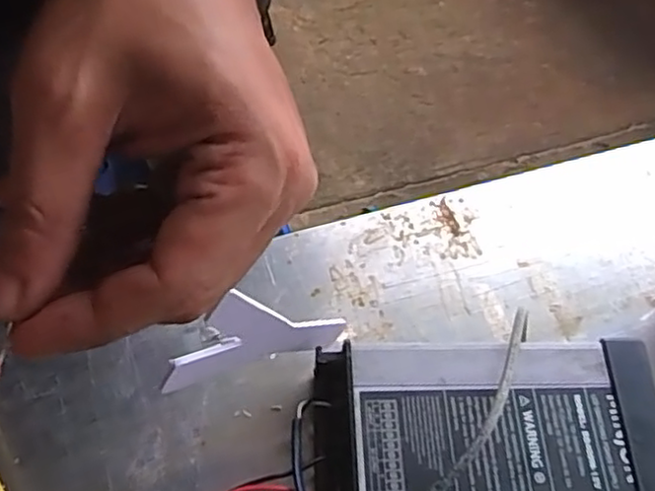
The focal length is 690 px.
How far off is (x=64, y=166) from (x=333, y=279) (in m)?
0.28

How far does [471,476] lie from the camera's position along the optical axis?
33.3cm

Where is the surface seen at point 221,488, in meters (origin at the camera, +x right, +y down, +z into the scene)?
(-0.058, 0.133, 0.366)

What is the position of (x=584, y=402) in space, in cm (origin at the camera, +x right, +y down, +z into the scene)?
(13.5, 8.3, 35.9)

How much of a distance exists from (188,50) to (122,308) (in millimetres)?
66

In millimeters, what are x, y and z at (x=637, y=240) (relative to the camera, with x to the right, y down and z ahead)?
(215, -3, 480)

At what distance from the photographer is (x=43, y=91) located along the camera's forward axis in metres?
0.17

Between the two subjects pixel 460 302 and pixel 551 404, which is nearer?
pixel 551 404

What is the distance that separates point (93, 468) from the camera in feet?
1.21

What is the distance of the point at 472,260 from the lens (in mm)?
456

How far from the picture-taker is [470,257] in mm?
458

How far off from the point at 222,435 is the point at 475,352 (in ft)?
0.49

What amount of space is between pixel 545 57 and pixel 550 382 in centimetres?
155.9

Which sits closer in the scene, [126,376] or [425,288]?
[126,376]

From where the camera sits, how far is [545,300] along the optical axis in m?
0.45

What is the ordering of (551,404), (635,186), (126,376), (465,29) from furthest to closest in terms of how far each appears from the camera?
(465,29) → (635,186) → (126,376) → (551,404)

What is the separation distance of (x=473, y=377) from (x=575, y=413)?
0.181 feet

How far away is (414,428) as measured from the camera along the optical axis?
1.131ft

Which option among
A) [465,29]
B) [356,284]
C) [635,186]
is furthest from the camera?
[465,29]

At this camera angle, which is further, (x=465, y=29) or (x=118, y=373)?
(x=465, y=29)

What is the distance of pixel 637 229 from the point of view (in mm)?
487

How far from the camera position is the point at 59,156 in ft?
0.56

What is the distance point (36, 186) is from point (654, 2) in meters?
2.07
